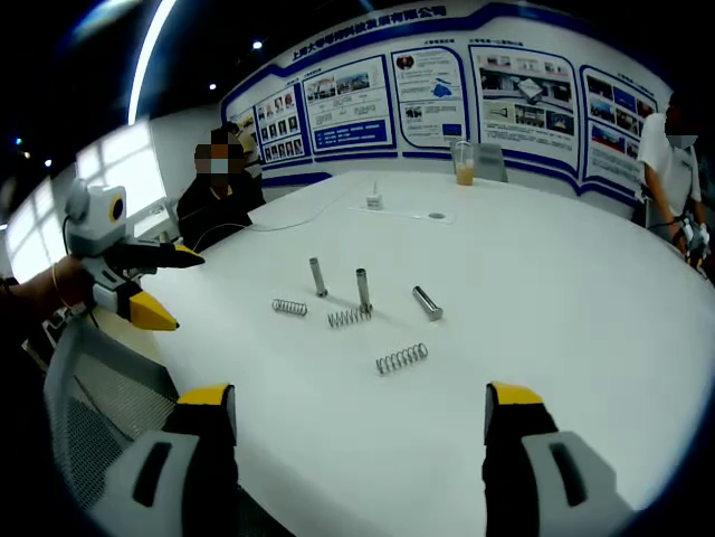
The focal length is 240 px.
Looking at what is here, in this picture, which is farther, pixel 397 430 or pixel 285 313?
pixel 285 313

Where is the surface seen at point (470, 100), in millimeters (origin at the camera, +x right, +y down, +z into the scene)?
(952, -1537, 1451)

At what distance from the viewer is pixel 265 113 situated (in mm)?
2758

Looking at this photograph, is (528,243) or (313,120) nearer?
(528,243)

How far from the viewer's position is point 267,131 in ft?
9.65

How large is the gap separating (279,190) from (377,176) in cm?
307.6

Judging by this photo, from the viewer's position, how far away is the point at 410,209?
0.59 metres

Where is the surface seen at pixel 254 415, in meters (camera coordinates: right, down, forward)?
(-0.104, 0.135, 0.182)

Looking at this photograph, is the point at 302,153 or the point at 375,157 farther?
the point at 302,153

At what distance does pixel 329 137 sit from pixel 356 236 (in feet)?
8.56

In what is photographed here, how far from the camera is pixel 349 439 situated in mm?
162

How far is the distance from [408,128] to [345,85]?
0.90m

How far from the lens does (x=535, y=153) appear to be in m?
1.40

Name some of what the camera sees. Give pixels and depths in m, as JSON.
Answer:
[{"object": "spring", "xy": [401, 358], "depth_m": 0.229}]

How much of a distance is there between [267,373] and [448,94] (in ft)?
7.67

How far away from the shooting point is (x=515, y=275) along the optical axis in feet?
1.02

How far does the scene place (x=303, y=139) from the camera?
2710mm

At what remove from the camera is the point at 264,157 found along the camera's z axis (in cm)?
333.3
